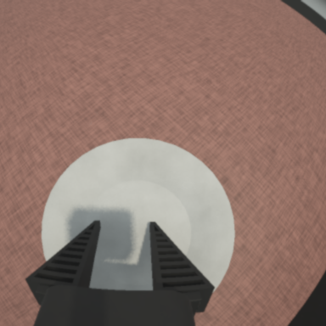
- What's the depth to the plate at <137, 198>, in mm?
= 181
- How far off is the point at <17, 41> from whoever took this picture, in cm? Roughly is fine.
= 25
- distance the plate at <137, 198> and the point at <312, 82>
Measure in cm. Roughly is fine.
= 34
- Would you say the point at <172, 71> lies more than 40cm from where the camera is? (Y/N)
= N
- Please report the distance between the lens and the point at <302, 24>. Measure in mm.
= 352
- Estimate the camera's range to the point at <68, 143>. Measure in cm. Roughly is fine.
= 20
